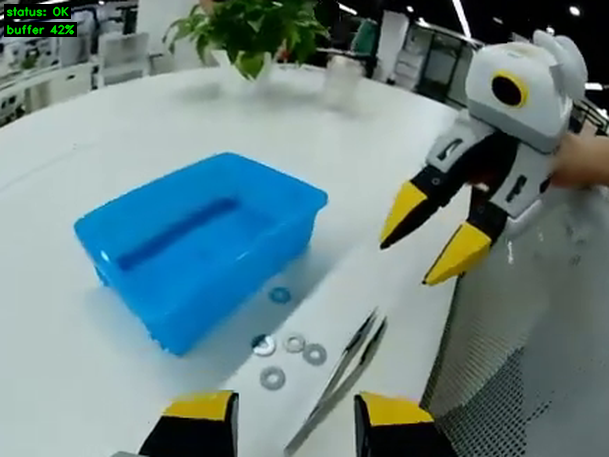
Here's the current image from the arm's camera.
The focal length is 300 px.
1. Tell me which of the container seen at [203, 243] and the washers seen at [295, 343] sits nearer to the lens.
washers
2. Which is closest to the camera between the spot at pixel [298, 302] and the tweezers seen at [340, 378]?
tweezers seen at [340, 378]
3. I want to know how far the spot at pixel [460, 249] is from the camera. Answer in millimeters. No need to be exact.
162
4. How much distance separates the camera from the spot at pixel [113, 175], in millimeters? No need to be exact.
322
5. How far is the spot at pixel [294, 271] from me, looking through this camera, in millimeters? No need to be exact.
241
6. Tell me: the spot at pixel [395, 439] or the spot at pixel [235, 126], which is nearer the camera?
spot at pixel [395, 439]
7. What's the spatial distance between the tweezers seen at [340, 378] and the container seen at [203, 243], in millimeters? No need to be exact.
158
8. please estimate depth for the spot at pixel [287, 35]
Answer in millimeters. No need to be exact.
581
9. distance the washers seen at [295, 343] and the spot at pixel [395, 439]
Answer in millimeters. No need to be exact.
126
